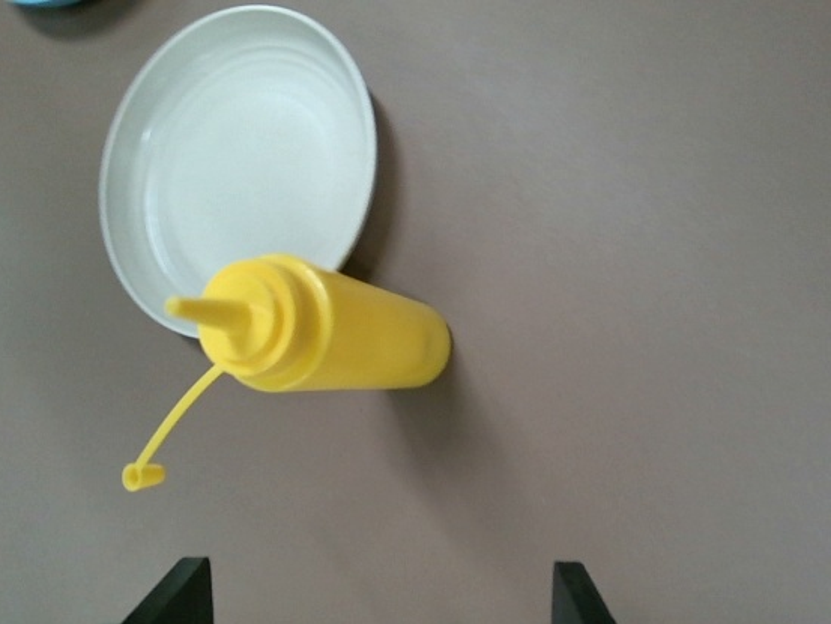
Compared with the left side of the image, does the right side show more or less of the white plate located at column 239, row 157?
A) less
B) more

A

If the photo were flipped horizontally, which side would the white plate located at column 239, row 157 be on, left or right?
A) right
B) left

A

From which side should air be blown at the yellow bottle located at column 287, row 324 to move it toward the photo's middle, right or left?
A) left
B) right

A

